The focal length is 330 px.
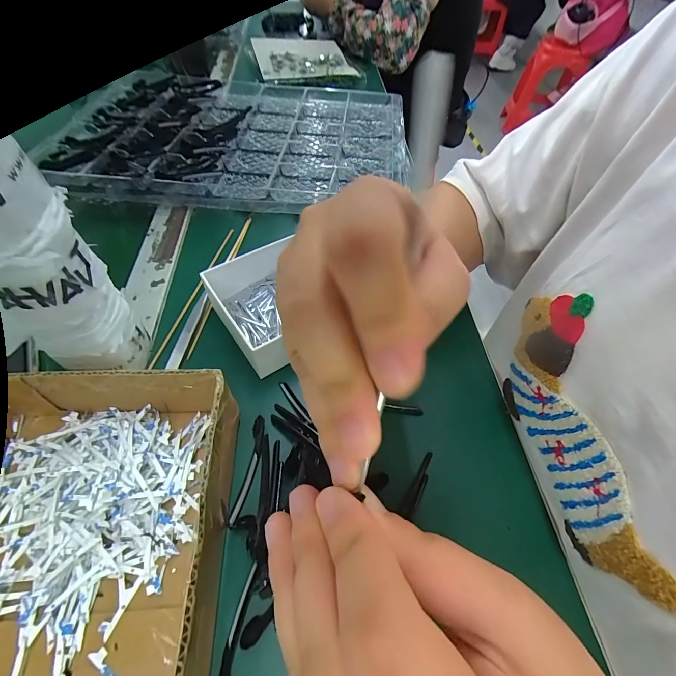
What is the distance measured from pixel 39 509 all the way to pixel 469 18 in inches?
45.59

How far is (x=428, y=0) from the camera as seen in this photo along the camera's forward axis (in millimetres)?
682

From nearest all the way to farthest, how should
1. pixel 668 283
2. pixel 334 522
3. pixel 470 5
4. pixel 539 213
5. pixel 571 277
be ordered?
pixel 334 522 < pixel 668 283 < pixel 571 277 < pixel 539 213 < pixel 470 5

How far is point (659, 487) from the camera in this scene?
159 mm

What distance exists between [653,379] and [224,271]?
0.301 metres

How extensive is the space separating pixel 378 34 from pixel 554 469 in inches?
35.04

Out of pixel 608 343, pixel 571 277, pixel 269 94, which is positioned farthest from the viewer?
pixel 269 94

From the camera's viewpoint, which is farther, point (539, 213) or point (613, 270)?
point (539, 213)

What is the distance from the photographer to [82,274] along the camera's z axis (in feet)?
0.668

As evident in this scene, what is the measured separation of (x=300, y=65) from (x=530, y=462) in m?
0.794

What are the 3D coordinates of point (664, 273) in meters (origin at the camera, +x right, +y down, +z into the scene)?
(0.158, -0.031, 0.162)

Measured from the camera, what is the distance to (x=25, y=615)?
0.590 ft

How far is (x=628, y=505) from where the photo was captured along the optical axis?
0.171 metres

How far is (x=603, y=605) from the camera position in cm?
19.0

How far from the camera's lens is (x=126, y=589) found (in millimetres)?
193

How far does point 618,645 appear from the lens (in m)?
0.184

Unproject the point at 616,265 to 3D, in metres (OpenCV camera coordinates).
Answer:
(0.150, -0.039, 0.180)

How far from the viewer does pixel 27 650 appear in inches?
6.76

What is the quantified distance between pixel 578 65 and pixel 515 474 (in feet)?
8.616

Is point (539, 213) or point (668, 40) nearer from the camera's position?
point (668, 40)

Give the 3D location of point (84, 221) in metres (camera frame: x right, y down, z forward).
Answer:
(-0.312, -0.143, 0.412)

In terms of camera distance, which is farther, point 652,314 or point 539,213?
point 539,213

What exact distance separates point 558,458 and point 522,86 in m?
2.729
